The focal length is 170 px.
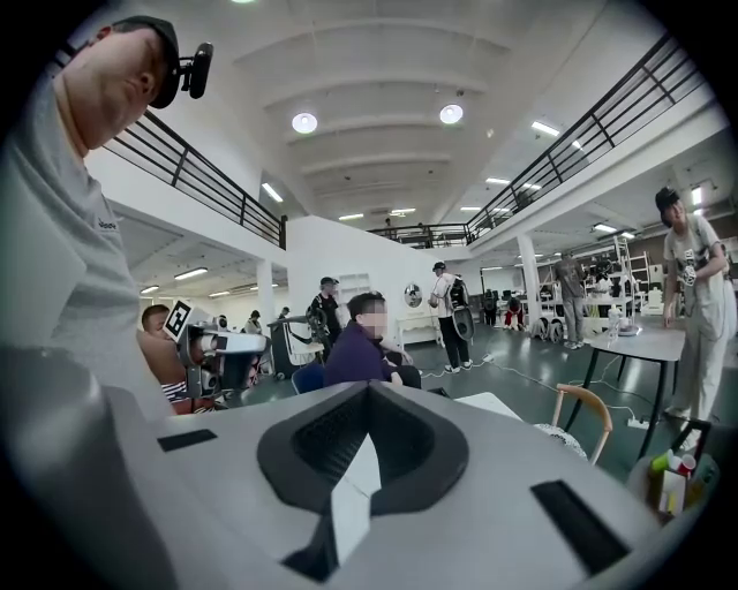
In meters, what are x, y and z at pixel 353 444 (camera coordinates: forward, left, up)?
(0.093, 0.011, -0.098)

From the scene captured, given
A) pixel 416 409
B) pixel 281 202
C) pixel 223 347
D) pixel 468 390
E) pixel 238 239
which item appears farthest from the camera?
pixel 281 202

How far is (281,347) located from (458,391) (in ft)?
9.06

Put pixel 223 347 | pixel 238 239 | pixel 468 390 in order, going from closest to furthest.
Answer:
pixel 223 347 < pixel 468 390 < pixel 238 239

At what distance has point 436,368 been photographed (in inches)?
102.59

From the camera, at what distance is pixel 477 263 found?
6099 millimetres

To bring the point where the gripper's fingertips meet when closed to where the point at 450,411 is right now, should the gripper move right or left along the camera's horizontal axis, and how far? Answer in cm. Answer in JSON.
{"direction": "right", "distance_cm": 5.1}

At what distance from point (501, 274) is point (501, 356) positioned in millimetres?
6728

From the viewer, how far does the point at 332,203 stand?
7282 millimetres

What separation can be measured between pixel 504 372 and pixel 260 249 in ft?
15.13

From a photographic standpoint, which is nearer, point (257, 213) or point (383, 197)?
point (257, 213)

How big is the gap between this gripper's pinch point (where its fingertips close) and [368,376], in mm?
825

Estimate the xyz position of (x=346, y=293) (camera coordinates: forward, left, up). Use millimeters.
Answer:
(4046, 553, 40)

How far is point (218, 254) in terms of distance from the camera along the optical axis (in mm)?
2984

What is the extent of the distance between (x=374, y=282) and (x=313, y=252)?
1.68m

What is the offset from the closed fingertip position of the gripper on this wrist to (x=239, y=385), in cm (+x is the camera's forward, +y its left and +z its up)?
(12.0, 20.8, -9.6)

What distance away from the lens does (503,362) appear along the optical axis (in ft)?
7.30

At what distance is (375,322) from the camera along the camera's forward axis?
1.04 meters

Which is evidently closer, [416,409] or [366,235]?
[416,409]

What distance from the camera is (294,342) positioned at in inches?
110.62

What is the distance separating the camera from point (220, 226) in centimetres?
201.9

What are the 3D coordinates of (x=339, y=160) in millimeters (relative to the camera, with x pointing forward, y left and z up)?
(5043, 1042, 4603)

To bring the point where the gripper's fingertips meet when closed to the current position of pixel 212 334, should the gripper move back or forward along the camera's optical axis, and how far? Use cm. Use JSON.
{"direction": "forward", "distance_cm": 9.1}

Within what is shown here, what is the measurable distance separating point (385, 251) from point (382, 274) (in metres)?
0.56

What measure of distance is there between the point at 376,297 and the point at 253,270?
439.0cm

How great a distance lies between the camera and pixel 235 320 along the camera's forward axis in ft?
19.42

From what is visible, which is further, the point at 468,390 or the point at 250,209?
the point at 250,209
